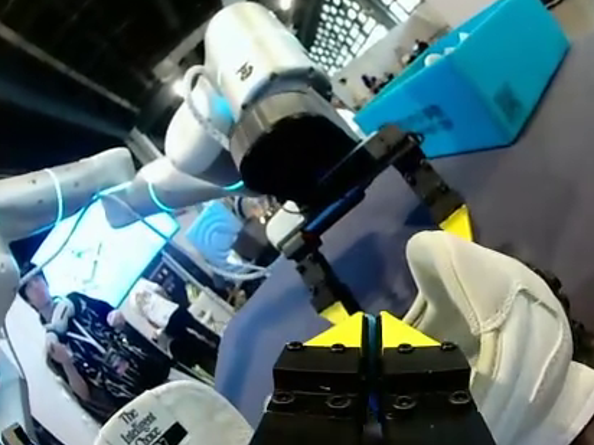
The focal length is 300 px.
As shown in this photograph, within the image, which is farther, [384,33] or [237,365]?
[384,33]

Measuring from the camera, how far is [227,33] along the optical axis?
272mm

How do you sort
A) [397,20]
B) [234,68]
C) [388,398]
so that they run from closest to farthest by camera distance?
1. [388,398]
2. [234,68]
3. [397,20]

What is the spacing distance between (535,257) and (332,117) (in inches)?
7.21

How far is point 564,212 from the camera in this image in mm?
170

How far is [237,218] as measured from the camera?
309.9 centimetres

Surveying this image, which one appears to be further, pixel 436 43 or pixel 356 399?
pixel 436 43

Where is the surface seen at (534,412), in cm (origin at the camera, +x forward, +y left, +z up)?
(7.3, -8.3, -7.8)

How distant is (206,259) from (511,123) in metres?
3.17

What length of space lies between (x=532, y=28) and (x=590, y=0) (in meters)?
4.42

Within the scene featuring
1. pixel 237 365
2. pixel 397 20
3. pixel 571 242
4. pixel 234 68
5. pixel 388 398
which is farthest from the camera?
pixel 397 20

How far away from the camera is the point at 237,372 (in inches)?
21.16

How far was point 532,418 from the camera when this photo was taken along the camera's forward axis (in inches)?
2.90

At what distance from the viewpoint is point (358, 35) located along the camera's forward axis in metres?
6.16

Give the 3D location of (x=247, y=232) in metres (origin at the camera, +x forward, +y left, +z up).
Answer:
(2.672, 0.444, -0.091)

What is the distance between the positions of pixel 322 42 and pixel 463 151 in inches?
310.46

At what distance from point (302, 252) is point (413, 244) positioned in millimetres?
129

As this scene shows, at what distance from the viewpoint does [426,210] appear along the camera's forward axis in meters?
0.38

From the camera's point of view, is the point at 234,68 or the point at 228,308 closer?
the point at 234,68

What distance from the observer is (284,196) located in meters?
0.22

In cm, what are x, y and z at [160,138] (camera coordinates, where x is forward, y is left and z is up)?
(630.2, 321.4, 179.3)

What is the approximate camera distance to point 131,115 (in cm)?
585.1

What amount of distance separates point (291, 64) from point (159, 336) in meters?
3.59
